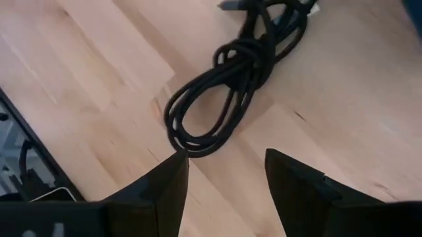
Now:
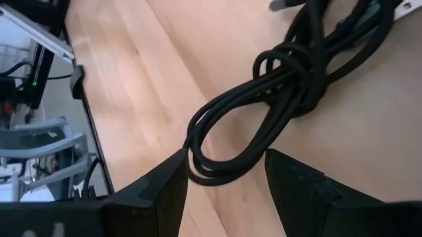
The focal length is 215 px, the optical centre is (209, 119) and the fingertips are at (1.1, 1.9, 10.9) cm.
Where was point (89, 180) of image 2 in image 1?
[25, 164]
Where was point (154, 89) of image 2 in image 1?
[99, 53]
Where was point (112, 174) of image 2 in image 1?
[55, 152]
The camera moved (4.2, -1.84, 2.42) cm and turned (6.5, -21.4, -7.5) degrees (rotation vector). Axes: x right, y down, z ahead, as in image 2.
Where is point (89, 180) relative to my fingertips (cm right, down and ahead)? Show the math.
Match in image 1: (25, 164)
Lens distortion: small
Corrected for the turn = (25, 164) rotated by (-6.5, 21.4, 7.5) degrees = (127, 163)
Parallax in x = 127 - 89 = 38 px
Pixels from centre = 127 - 209 = -82 px
Depth = (focal length · move right - pixels from centre · move ahead) / parallax = (215 · 4.2 - (-82) · 2.42) / 38 = (903 - (-198.44)) / 38 = 1101.44 / 38 = 29.0 cm
Right of the camera ≈ -16.4 cm
Down from the camera ≈ 8.2 cm
Offset = (right, down, depth) - fingertips = (-16.4, 8.2, 29.0) - (1.1, 1.9, 10.9) = (-17.5, 6.3, 18.1) cm
Between the fingers? no
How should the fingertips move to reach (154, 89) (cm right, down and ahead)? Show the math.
Match in image 1: (99, 53)
Lens distortion: small
Corrected for the turn = (99, 53) rotated by (-6.5, 21.4, 7.5) degrees = (196, 77)
Parallax in x = 196 - 154 = 42 px
Pixels from centre = 196 - 209 = -13 px
Depth = (focal length · move right - pixels from centre · move ahead) / parallax = (215 · 4.2 - (-13) · 2.42) / 42 = (903 - (-31.46)) / 42 = 934.46 / 42 = 22.2 cm
Right of the camera = (x - centre x) · depth / focal length = (154 - 209) · 22.2 / 215 = -5.7 cm
Down from the camera = (y - centre y) · depth / focal length = (89 - 119) · 22.2 / 215 = -3.1 cm
Offset = (right, down, depth) - fingertips = (-5.7, -3.1, 22.2) - (1.1, 1.9, 10.9) = (-6.8, -5.0, 11.3) cm
Between the fingers? no
